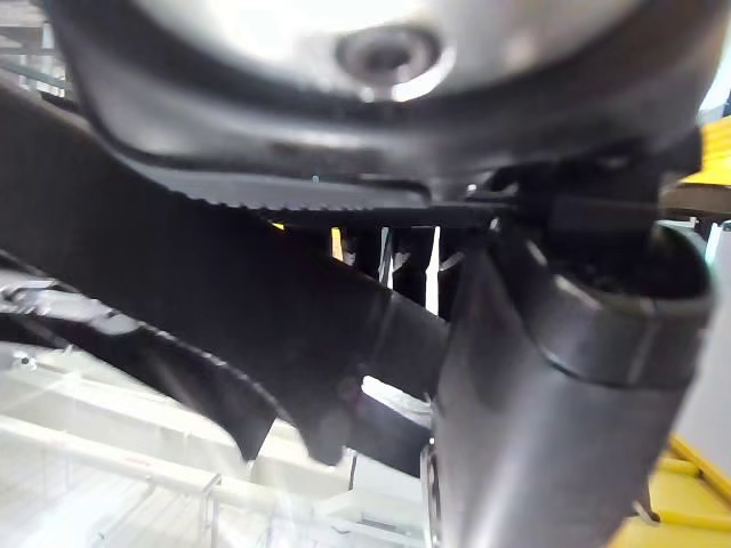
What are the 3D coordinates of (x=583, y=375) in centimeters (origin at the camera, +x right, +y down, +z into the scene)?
(2.6, 1.1, 4.4)

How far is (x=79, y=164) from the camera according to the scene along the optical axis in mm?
67

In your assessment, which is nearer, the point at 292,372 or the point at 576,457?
the point at 576,457

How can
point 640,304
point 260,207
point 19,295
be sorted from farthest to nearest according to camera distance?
point 19,295
point 260,207
point 640,304

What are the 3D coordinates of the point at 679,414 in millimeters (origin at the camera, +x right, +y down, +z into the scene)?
(40, 16, 46)

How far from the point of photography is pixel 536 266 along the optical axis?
0.151 feet

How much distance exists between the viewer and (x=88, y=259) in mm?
69

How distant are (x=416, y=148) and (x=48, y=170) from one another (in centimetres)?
7.3

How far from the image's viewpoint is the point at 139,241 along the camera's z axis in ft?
0.234

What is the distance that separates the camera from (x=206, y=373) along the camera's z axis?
0.396 feet

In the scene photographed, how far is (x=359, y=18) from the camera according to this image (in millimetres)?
39

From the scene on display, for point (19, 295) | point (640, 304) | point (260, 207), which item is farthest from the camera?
point (19, 295)

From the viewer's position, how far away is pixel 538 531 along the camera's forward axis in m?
0.058

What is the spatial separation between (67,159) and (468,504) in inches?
4.01

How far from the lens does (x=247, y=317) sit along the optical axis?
0.079m

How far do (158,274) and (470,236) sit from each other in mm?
65

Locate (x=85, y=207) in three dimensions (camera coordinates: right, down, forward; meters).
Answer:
(-0.060, -0.017, 0.068)

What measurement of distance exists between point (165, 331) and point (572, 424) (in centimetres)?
8.0

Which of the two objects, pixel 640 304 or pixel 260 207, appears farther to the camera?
pixel 260 207

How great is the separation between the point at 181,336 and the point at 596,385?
0.260 feet

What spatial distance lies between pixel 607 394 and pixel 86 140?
0.101m

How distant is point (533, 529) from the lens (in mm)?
58
